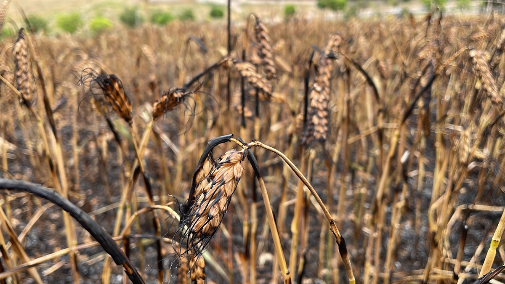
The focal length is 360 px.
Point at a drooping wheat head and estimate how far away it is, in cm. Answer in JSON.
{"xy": [321, 94], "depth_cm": 27.5}
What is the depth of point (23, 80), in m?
0.270
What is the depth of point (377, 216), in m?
0.385
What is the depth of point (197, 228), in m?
0.168
